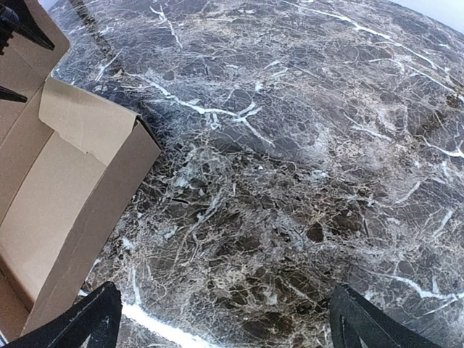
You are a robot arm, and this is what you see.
Compared with the fingertips, the box at (x=67, y=163) sits off to the side by 19.7 cm to the left.
To be level with the box at (x=67, y=163), the gripper must still advance 18.3 cm.
